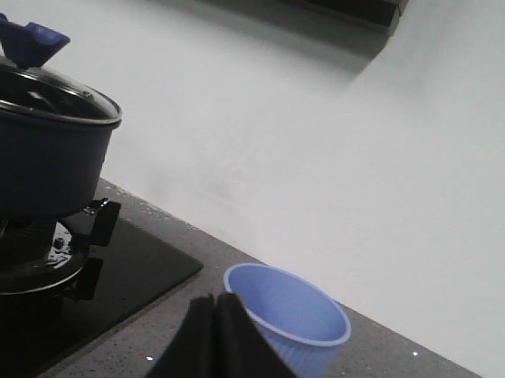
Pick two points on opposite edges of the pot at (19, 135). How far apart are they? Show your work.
Physical size ≈ 14.0 cm
Edges: (23, 26), (23, 217)
Size in pixels = 217 - 26 = 191 px
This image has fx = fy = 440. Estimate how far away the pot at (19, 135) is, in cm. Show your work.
Distance from the camera = focal length * physical size / size in pixels = 440 * 14.0 / 191 = 32.3 cm
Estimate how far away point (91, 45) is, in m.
0.634
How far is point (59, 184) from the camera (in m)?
0.332
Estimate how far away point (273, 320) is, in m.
0.322
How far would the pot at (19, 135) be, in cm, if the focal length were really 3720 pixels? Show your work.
Distance from the camera = focal length * physical size / size in pixels = 3720 * 14.0 / 191 = 272.7 cm
